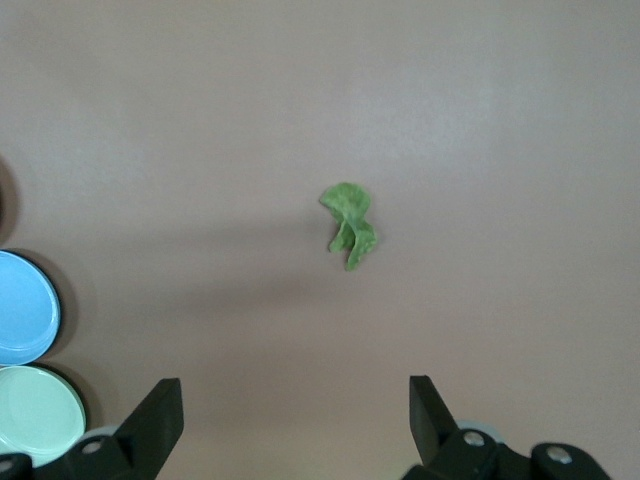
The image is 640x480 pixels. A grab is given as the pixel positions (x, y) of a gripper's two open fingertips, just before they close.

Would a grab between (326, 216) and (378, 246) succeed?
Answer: Yes

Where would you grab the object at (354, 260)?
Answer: [[326, 220], [383, 235]]

